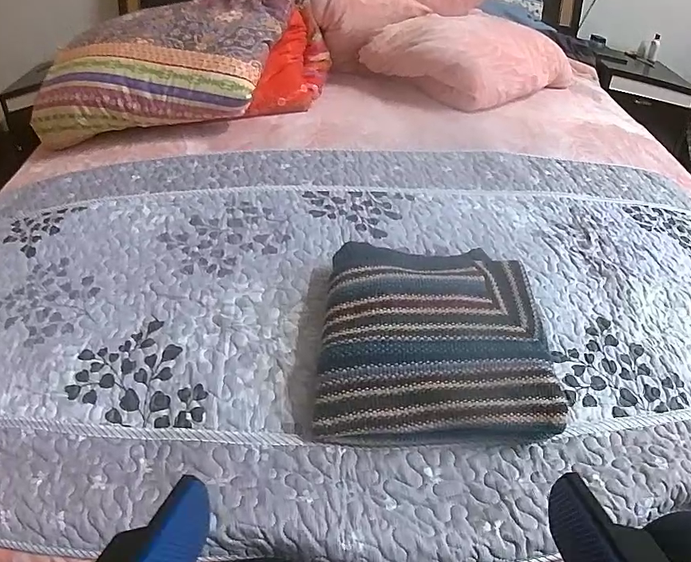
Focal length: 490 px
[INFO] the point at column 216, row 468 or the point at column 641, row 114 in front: The point at column 216, row 468
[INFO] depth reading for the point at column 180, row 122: 1.02 m
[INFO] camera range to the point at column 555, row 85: 1.30 m
